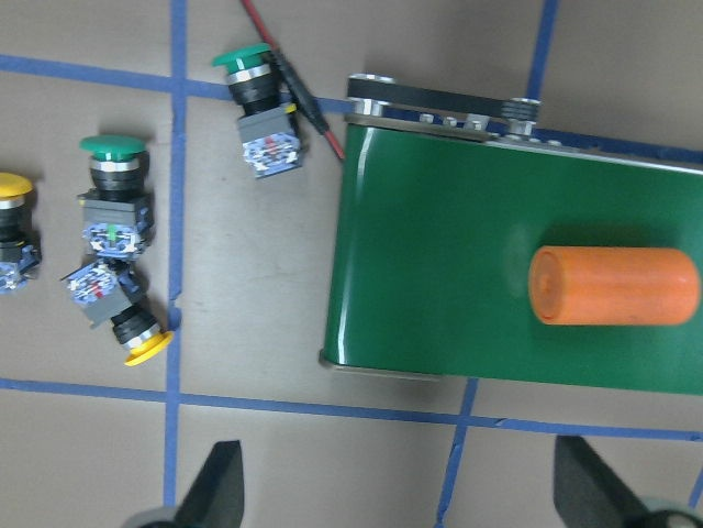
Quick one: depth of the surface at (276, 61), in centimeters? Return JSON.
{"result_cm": 33}

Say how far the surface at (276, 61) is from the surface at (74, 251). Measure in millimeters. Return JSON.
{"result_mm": 199}

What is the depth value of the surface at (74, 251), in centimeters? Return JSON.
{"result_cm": 37}

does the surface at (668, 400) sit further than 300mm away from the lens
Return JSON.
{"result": true}

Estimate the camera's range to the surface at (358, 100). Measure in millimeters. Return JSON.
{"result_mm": 281}

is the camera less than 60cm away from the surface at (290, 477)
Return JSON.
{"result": true}

